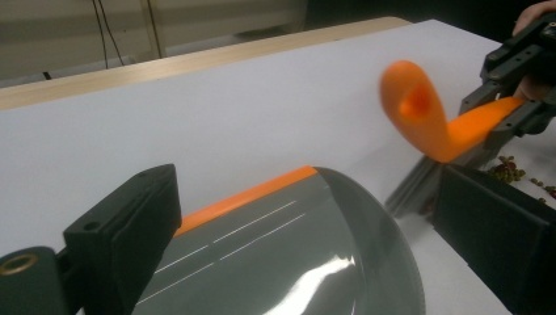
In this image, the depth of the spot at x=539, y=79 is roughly 22.2cm.
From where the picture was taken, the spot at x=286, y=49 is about 49.0cm away.
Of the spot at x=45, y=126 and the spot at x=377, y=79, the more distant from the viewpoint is the spot at x=377, y=79.
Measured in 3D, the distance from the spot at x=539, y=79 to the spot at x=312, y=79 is 22.9cm.
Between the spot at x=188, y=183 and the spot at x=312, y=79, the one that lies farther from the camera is the spot at x=312, y=79.
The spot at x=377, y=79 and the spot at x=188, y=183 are 29.5cm apart.
